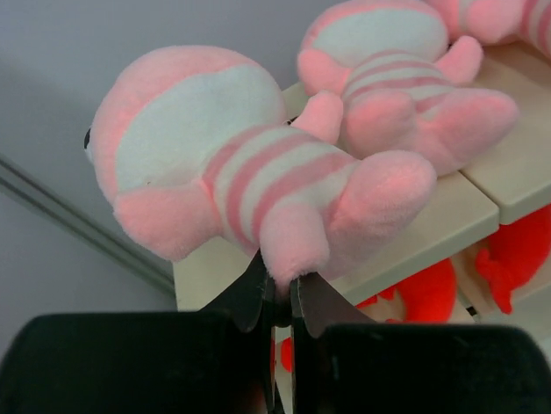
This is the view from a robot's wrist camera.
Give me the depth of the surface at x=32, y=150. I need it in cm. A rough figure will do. 49 centimeters
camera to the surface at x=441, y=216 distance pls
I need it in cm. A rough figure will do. 22 centimeters
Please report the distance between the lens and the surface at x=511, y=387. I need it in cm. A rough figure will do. 3 centimeters
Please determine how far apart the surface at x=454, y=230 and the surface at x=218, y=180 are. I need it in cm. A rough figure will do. 15 centimeters
